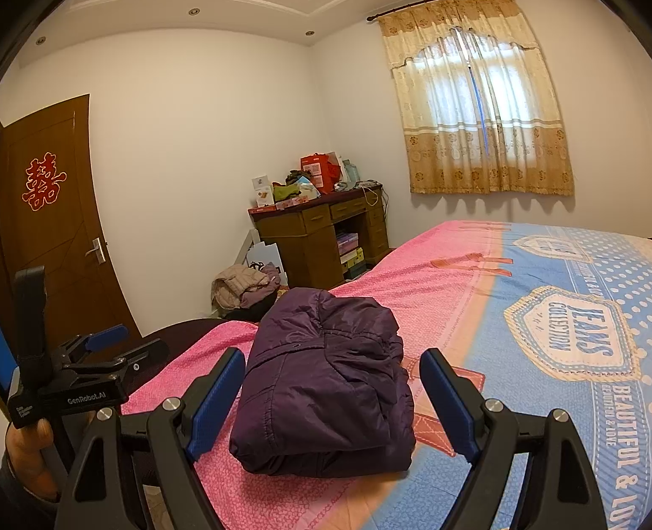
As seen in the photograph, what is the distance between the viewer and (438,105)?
1716 millimetres

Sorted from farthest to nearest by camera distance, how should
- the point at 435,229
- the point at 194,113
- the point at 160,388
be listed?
1. the point at 194,113
2. the point at 435,229
3. the point at 160,388

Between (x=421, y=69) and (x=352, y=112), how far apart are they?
0.84 meters

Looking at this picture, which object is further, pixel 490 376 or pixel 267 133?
pixel 267 133

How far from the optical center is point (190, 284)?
5.472 feet

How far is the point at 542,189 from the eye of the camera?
1.40 m

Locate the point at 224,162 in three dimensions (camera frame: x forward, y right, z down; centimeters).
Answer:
(178.8, -77.7, -79.6)

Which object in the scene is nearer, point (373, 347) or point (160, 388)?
point (373, 347)

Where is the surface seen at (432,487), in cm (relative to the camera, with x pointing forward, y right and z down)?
(18.9, 11.7, 24.1)

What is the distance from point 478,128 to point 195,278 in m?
2.42

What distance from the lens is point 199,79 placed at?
151.4cm

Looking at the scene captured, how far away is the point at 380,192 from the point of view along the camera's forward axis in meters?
2.35

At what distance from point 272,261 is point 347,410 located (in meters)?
1.75

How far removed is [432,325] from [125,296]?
5.692ft

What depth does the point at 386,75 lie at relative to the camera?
190.7 cm

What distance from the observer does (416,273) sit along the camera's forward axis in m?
0.73

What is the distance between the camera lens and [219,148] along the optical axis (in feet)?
5.73

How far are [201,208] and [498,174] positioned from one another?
2240 mm

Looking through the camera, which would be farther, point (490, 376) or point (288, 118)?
point (288, 118)

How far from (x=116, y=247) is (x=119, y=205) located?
0.27 m

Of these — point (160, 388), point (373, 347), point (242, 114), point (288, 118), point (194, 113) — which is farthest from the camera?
point (288, 118)

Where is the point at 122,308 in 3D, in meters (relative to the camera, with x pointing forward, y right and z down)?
(1.239, -1.261, 0.248)

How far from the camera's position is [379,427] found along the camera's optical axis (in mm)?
223
